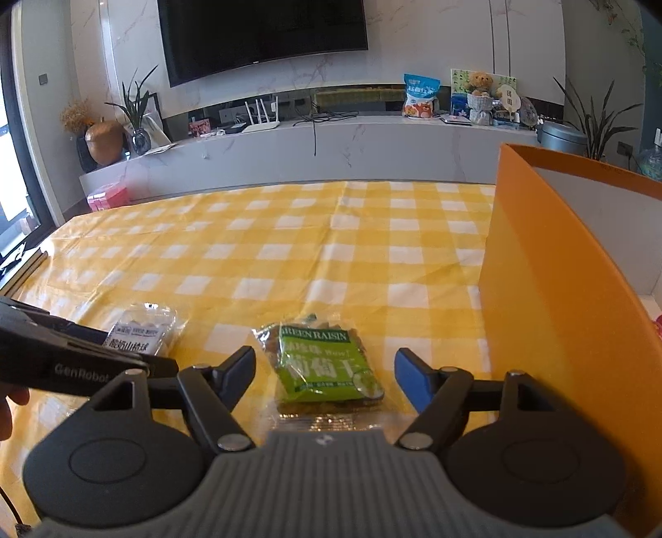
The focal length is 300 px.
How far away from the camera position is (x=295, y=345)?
0.143m

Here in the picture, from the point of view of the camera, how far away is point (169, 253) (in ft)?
1.044

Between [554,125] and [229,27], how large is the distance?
171.9 centimetres

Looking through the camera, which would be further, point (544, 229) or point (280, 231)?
point (280, 231)

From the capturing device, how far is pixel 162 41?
131.9 cm

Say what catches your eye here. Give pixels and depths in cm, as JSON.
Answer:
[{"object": "green raisin packet", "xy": [326, 363], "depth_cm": 13.3}, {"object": "hawthorn packet", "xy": [140, 335], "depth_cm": 19.1}, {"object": "marble ledge", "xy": [331, 145], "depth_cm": 142.9}, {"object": "pink box", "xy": [105, 196], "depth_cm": 156.7}, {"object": "orange box", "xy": [559, 289], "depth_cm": 8.8}]

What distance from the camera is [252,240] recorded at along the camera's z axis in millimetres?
315

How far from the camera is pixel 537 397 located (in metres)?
0.069

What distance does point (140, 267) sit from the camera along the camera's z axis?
30.2 cm

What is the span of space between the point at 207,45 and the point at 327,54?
68.6 cm

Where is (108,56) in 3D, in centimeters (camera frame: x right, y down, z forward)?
(-156.8, -161.1, 137.9)

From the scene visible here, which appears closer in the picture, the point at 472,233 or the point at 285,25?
the point at 472,233

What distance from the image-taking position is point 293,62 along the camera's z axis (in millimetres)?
1393

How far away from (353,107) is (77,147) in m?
2.075

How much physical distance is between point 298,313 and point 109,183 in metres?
2.305

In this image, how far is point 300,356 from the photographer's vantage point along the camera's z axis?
0.133m

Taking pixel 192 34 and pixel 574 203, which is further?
pixel 192 34

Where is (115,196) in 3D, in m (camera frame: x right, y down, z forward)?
(-1.355, -0.533, 1.623)
